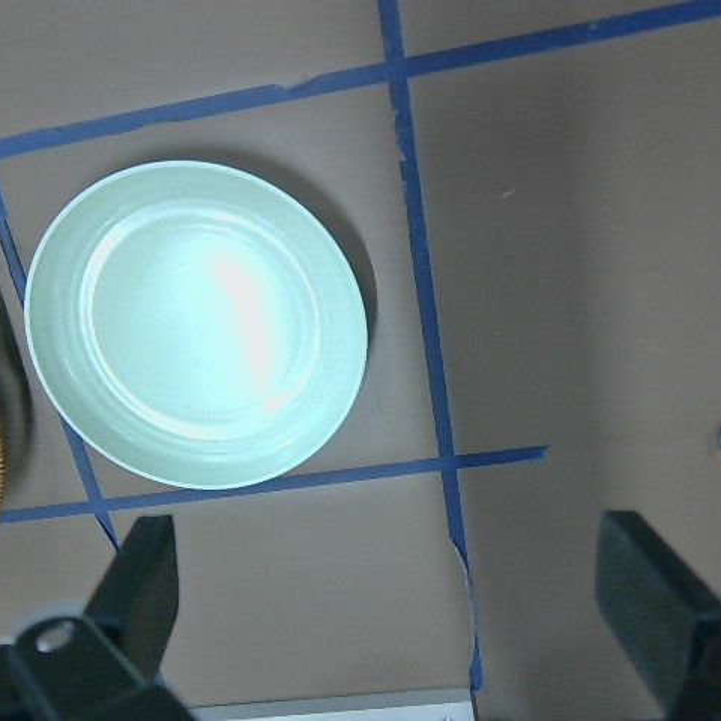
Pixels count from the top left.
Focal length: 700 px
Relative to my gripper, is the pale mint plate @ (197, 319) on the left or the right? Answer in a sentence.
Relative to the end effector, the pale mint plate falls on the left.
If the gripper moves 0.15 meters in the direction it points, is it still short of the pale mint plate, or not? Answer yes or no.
Yes.
